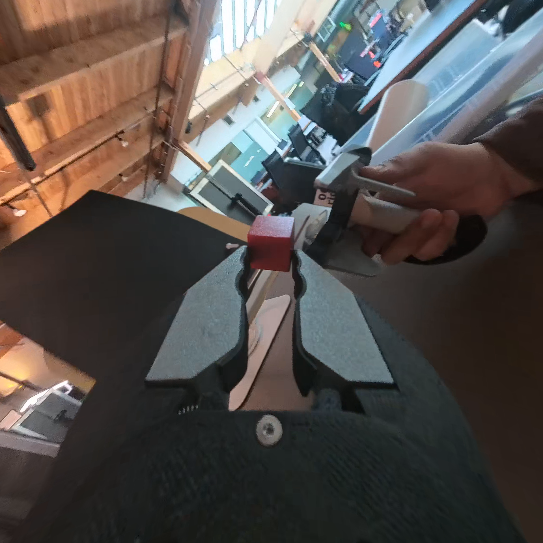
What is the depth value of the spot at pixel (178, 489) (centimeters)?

4.2cm

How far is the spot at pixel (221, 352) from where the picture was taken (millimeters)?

71mm

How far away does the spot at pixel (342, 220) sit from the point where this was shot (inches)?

8.8in

